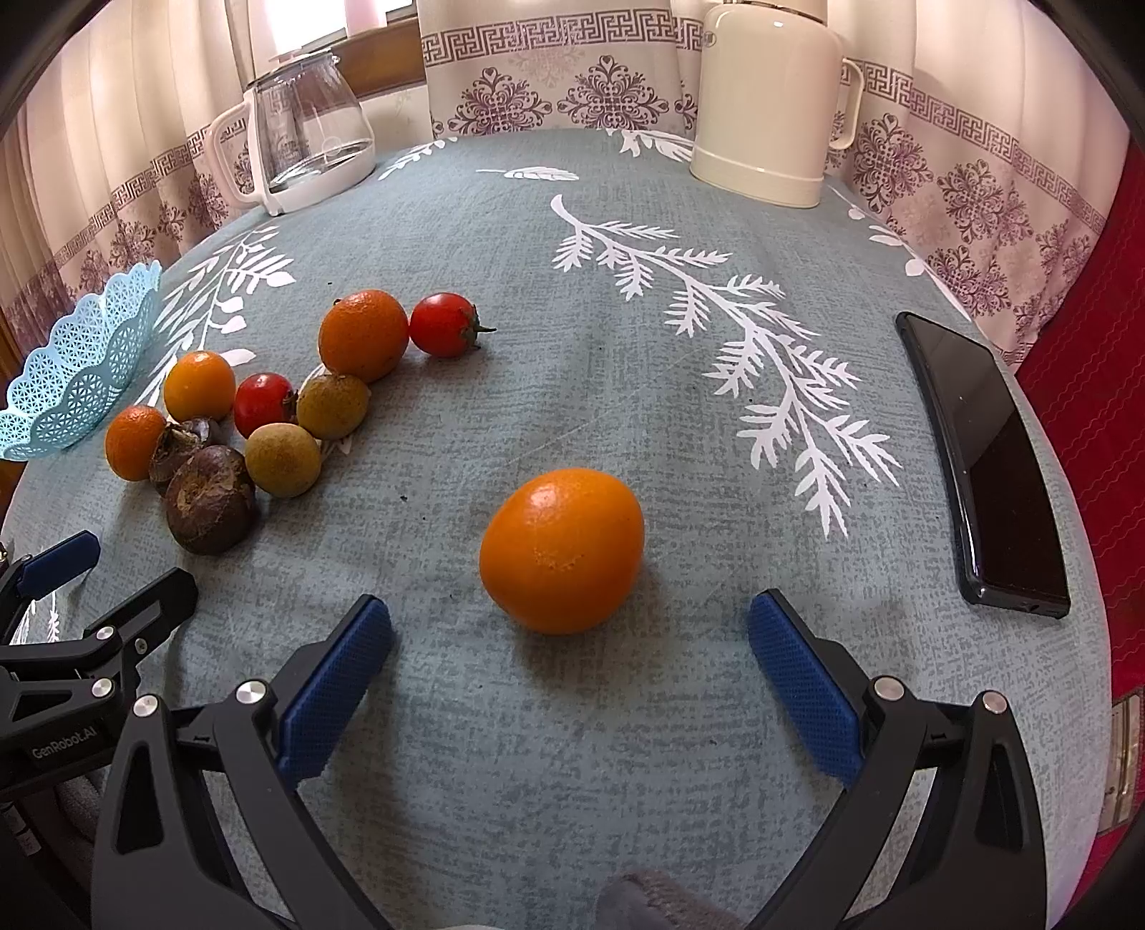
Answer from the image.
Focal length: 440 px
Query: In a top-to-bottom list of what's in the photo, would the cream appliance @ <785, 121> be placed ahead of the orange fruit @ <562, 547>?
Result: Yes.
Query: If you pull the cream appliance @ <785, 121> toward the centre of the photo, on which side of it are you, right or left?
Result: Left.
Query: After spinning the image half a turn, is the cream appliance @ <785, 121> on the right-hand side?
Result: No.
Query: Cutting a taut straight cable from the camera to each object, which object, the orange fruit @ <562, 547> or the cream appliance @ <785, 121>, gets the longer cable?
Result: The cream appliance.
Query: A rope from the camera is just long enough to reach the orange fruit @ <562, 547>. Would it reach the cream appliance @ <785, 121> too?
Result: No.
